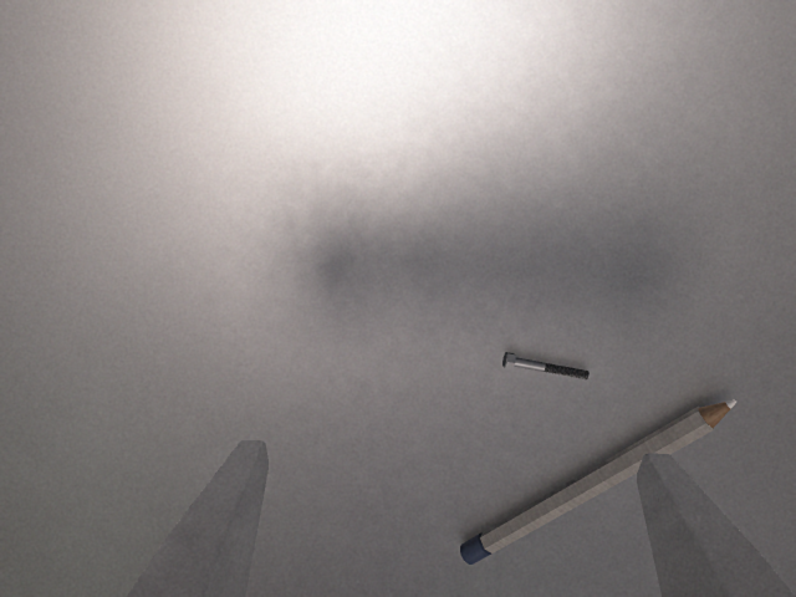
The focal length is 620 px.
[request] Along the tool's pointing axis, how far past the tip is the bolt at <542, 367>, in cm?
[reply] About 5.0 cm.
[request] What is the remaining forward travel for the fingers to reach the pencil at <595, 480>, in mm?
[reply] About 46 mm.
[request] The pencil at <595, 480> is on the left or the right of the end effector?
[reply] Right.
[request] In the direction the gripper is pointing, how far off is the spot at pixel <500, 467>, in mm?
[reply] About 53 mm.
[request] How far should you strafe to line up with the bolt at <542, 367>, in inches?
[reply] Right: 1.2 in.
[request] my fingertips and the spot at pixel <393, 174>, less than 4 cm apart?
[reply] No.
